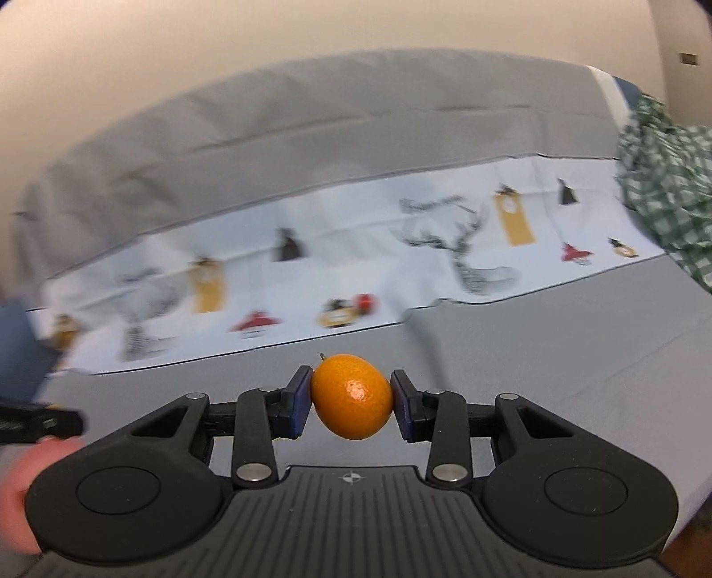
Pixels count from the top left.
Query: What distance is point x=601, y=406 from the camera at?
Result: Approximately 27.2 cm.
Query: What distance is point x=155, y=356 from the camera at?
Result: Approximately 49.3 cm.
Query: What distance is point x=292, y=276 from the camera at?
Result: Approximately 59.6 cm.
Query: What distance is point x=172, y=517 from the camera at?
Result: Approximately 4.0 cm.
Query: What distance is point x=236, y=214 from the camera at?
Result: Approximately 58.3 cm.
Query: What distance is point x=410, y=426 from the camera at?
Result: Approximately 9.5 cm.
